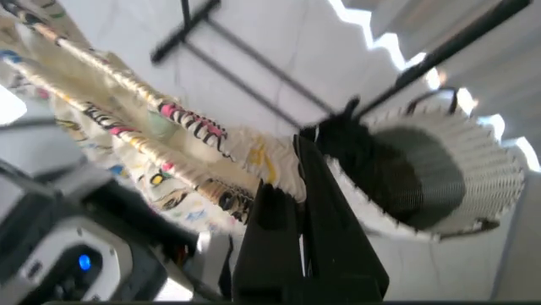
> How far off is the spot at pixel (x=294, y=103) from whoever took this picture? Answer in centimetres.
110.9
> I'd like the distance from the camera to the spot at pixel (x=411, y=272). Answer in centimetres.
106.0
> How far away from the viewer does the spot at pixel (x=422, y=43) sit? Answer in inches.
45.4
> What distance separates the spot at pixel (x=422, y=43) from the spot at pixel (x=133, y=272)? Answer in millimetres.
1315
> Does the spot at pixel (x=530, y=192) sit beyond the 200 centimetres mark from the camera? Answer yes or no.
No.
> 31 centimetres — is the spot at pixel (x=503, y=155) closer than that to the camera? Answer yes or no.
No.
